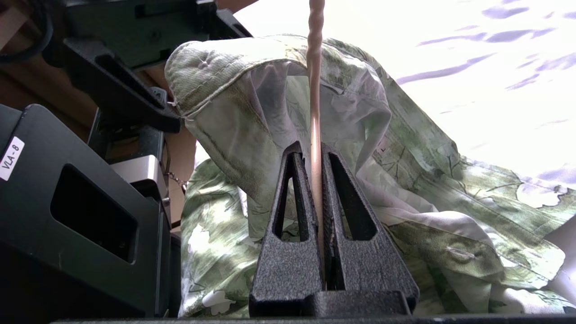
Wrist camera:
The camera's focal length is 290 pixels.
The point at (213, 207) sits 403 mm from the camera.
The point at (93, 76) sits 146 mm from the camera.
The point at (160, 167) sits 523 mm from the camera.
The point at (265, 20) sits 646 mm from the camera.
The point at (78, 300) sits 289 mm from the camera.
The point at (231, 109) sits 150 mm from the camera.
